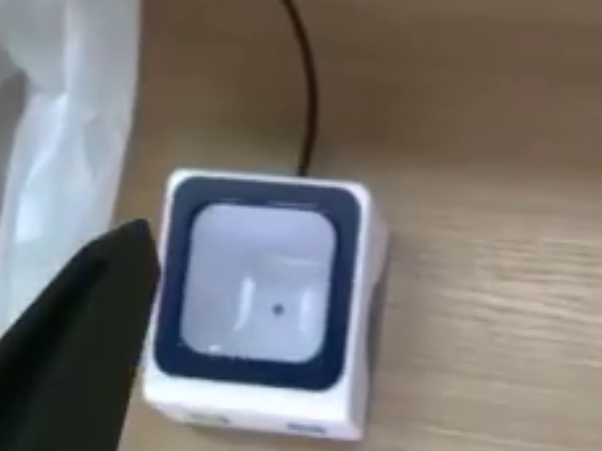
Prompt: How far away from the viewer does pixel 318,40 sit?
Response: Estimated at 0.49 metres.

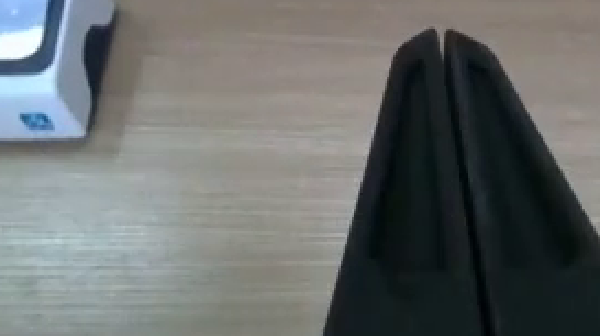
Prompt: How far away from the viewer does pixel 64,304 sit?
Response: Estimated at 0.44 metres.

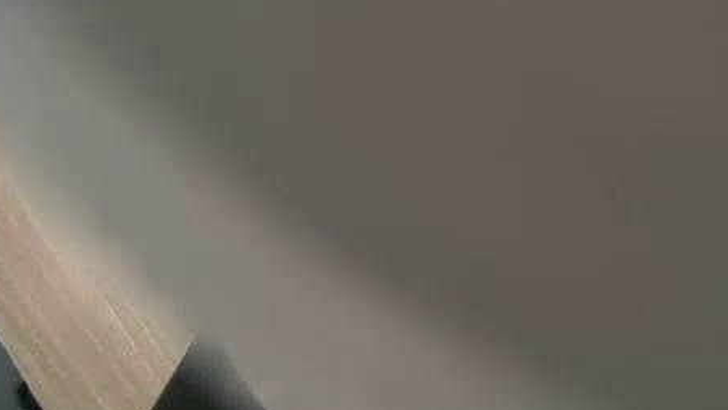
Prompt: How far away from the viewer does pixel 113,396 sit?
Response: Estimated at 0.38 metres.

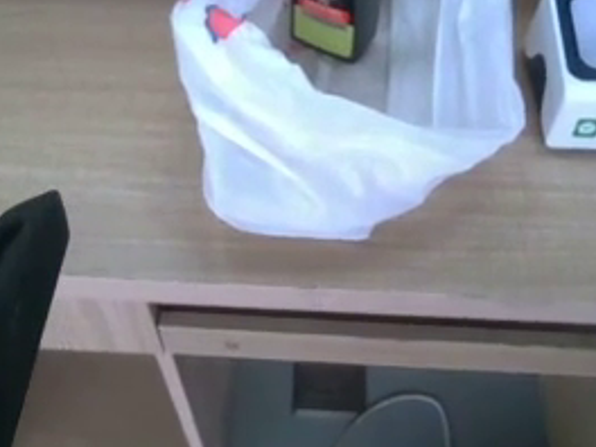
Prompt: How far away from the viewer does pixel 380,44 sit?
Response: Estimated at 0.61 metres.

